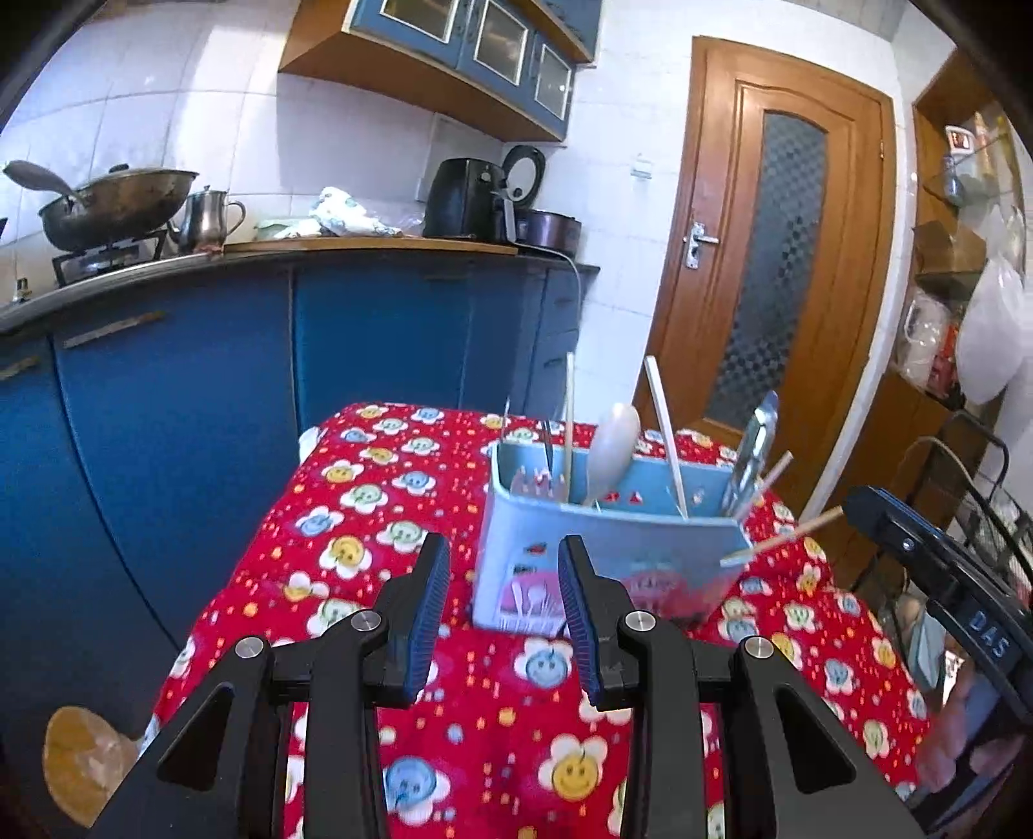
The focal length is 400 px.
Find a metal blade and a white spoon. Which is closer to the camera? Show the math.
Metal blade: pixel (753, 452), depth ≈ 25.0 cm
White spoon: pixel (614, 446), depth ≈ 22.4 cm
Comparison: 22.4 < 25.0
Closer to the camera: white spoon
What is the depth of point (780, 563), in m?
0.322
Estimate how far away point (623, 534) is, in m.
0.201
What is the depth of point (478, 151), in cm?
130.1
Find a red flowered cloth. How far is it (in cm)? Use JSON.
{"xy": [388, 517], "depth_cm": 32.3}
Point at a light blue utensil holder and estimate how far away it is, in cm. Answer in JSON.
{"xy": [614, 562], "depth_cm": 21.0}
